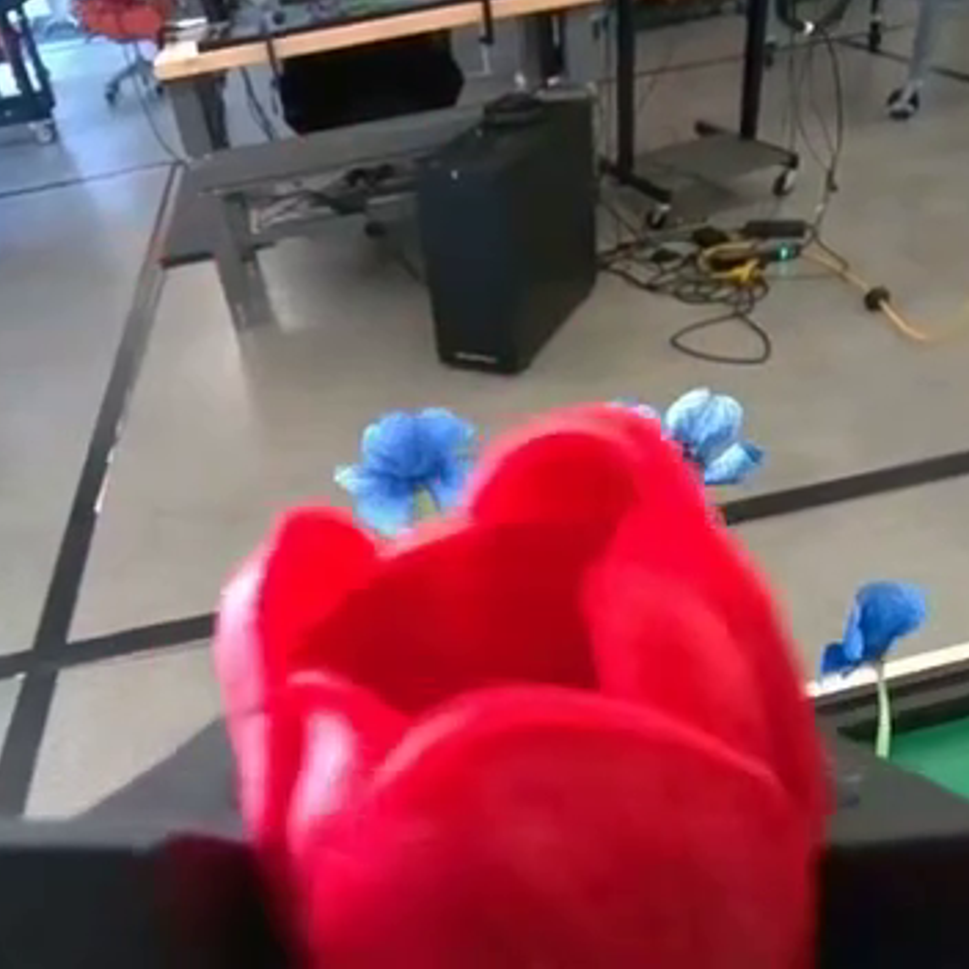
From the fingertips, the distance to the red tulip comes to 0.048 m.
